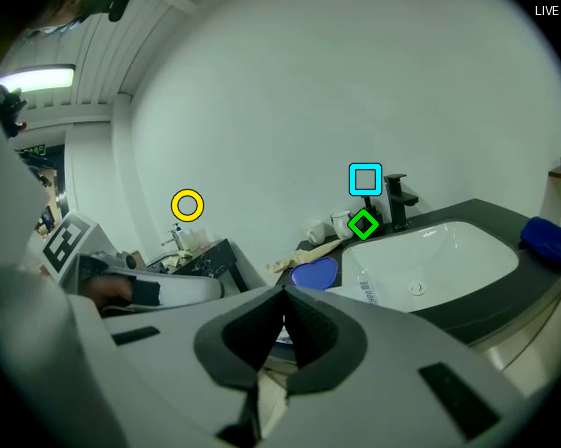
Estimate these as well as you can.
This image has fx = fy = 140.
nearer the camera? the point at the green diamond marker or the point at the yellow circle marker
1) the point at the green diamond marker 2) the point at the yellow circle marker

1

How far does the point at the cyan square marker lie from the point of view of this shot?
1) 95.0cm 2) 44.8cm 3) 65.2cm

2

